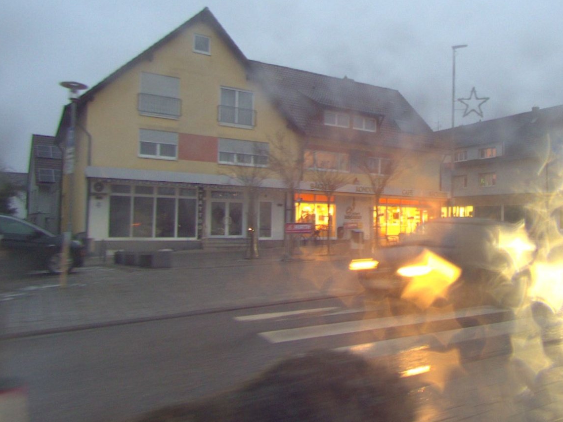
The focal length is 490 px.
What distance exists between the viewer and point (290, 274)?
422 inches

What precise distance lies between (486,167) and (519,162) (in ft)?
13.4

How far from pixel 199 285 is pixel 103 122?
60.9 feet

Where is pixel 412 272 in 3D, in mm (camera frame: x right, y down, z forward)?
(2087, 935, 7513)

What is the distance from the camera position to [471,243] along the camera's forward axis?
7797 mm

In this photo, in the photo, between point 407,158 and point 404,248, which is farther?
point 407,158

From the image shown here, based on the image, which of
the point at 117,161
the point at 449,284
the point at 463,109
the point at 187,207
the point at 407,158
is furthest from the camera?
the point at 407,158

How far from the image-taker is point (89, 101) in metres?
25.3

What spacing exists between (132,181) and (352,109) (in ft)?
47.6

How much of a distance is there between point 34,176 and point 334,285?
153ft

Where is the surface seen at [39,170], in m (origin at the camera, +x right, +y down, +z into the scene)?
(-22.26, -3.64, 49.63)

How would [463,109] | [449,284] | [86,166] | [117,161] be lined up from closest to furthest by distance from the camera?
1. [449,284]
2. [463,109]
3. [86,166]
4. [117,161]

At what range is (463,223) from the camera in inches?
366

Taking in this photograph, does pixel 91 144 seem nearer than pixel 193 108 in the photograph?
Yes

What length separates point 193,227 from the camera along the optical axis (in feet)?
90.2

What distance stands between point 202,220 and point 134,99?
23.1 feet

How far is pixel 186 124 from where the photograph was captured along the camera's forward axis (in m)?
27.2

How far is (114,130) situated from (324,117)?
12.7 meters

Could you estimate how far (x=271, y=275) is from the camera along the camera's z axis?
34.6 feet

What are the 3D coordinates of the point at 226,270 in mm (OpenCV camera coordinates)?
(-1223, 1321, 11624)

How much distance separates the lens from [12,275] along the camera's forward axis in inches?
440

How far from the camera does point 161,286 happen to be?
30.3 ft

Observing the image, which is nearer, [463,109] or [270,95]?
[463,109]
